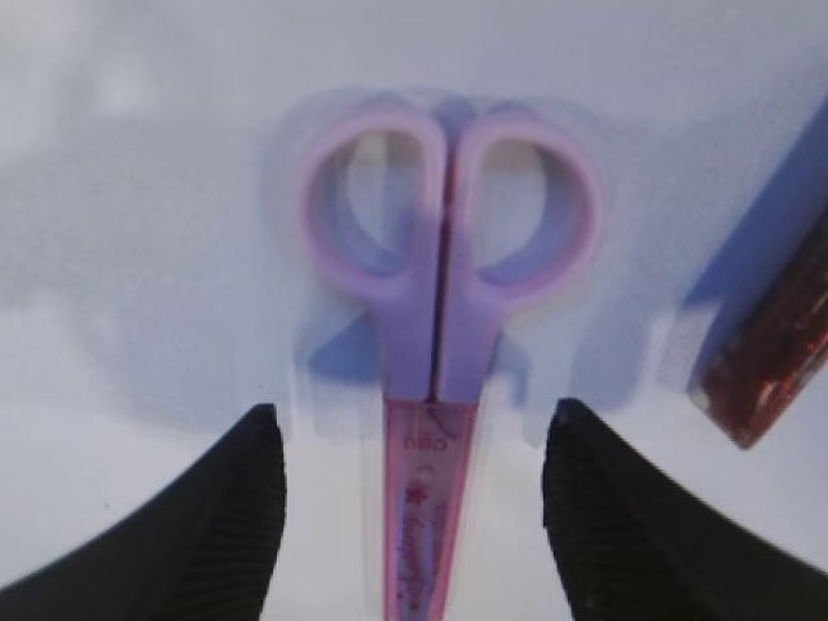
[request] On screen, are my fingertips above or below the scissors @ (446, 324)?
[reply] below
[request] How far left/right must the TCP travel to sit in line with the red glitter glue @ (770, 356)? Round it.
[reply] right: 6cm
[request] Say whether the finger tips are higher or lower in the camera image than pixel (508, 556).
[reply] higher
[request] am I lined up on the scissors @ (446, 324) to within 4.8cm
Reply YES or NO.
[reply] YES
